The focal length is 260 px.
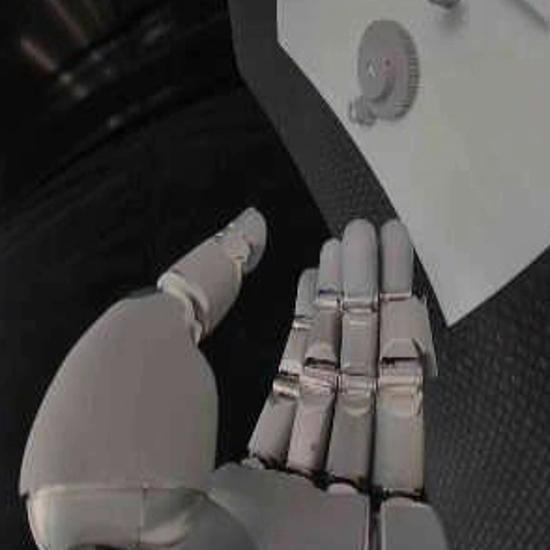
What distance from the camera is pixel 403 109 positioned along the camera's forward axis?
0.150 metres

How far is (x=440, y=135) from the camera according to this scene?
135mm

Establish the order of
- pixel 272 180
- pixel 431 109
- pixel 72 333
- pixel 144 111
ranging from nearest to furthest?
pixel 431 109 < pixel 72 333 < pixel 272 180 < pixel 144 111

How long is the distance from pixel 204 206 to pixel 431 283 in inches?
24.98

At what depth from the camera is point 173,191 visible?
744 mm

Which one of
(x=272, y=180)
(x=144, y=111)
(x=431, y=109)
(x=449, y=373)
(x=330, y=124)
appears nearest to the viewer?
(x=431, y=109)

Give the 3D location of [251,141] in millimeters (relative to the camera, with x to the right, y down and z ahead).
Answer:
(-71, -368, 848)

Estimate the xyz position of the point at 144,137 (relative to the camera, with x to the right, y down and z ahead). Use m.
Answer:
(-0.511, -0.471, 0.925)

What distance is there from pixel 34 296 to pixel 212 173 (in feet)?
2.167

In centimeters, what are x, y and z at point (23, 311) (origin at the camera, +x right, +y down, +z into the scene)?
(-79.0, 6.3, 55.7)

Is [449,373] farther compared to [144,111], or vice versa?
[144,111]

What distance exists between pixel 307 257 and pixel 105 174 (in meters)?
0.796

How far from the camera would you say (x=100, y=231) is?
2.248 ft

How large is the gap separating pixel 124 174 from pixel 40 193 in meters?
0.530

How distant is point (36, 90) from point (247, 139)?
954 mm

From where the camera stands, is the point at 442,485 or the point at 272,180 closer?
the point at 442,485

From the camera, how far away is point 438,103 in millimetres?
128

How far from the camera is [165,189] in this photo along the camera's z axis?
750 millimetres

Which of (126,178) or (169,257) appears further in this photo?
(126,178)

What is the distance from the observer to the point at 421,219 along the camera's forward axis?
0.172m

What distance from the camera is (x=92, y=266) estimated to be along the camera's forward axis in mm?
620

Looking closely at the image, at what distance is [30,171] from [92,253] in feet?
2.531

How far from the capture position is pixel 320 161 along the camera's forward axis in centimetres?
30.3
